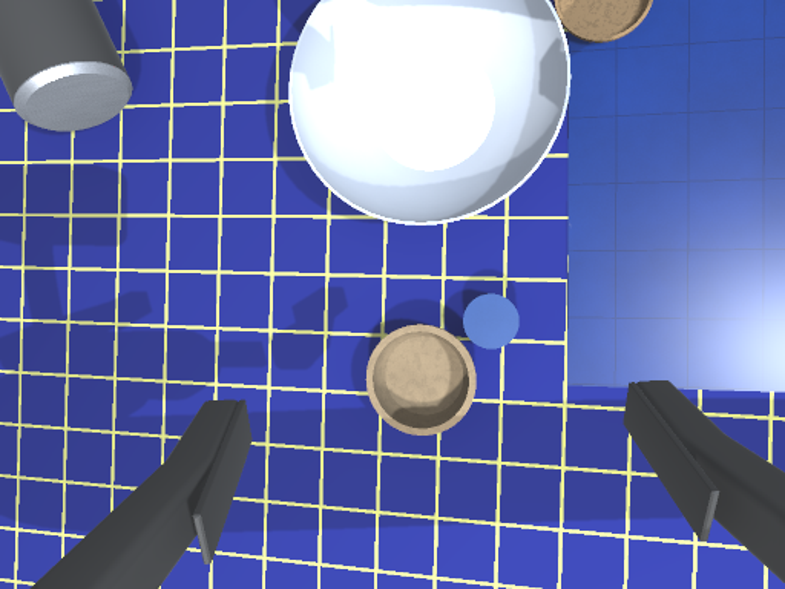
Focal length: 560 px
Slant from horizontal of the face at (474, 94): 0°
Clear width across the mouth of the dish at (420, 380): 5cm
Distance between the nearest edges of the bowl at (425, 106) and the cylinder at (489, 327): 5cm
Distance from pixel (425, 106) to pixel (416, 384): 16cm
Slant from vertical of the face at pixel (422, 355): 90°
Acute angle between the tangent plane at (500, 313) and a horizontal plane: 0°
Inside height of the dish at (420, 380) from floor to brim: 2cm
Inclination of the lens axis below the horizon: 80°
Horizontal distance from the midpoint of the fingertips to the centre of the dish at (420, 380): 3cm
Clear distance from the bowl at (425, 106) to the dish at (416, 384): 6cm
